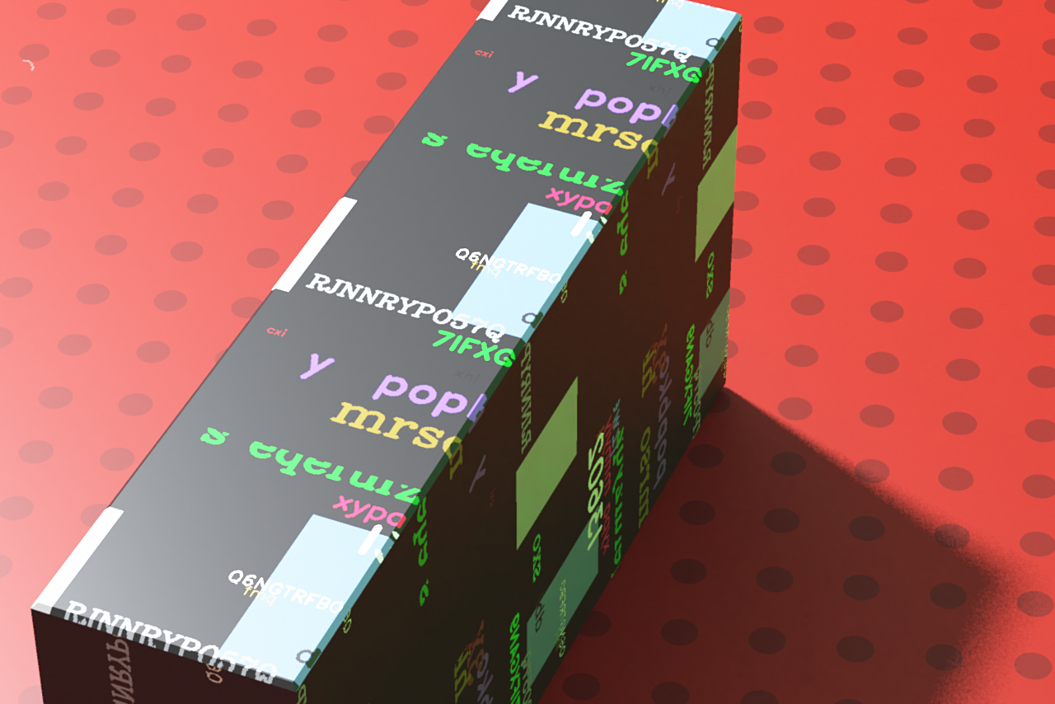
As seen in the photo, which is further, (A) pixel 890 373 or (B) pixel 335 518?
(A) pixel 890 373

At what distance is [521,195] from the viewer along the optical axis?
548 millimetres

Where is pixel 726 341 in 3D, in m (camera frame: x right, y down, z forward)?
(0.036, -0.002, 0.631)

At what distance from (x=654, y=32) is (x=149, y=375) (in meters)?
0.123

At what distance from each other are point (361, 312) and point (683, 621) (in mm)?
99

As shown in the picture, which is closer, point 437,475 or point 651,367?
point 437,475

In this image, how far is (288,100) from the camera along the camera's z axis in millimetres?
706

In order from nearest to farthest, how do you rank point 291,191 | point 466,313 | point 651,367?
point 466,313 < point 651,367 < point 291,191

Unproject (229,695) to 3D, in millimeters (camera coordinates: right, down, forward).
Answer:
(-40, 46, 474)

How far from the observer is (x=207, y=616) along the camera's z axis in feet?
1.567

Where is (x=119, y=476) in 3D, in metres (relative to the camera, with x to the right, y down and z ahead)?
(-0.072, 0.022, 0.621)

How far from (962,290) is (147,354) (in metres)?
0.152

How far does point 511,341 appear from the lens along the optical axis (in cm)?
52.1

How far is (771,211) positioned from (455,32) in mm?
86

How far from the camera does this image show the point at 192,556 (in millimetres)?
487

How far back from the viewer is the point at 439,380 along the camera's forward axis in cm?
51.5

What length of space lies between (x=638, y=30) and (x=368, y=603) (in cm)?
13.6

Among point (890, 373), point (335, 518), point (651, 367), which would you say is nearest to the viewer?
point (335, 518)

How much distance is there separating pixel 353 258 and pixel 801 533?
0.114m

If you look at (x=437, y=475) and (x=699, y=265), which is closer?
(x=437, y=475)

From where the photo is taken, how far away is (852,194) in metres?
0.682

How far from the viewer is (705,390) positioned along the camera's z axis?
627 mm

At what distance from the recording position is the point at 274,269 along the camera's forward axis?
665 millimetres
